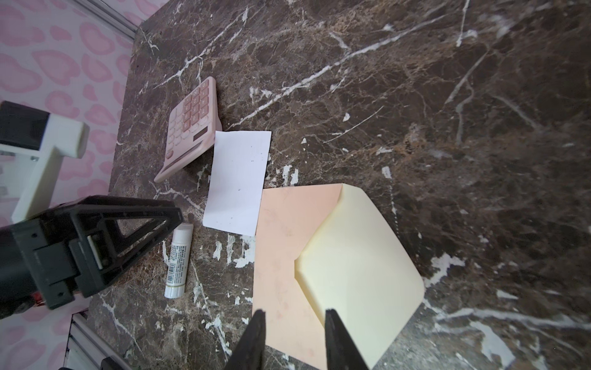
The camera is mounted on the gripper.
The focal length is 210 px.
<question>With a horizontal ruler's zero at the left edge of the photo, which has the larger reading, the peach envelope or the pink calculator?
(a) the peach envelope
(b) the pink calculator</question>
<answer>a</answer>
<question>If motion from the peach envelope's position to the pink calculator's position continued one more equal step, would it end up to the right or left of the pink calculator?
(a) right
(b) left</question>
<answer>b</answer>
<question>Trimming the image from the bottom edge upward, which of the peach envelope or the pink calculator stays visible longer?
(a) the peach envelope
(b) the pink calculator</question>
<answer>b</answer>
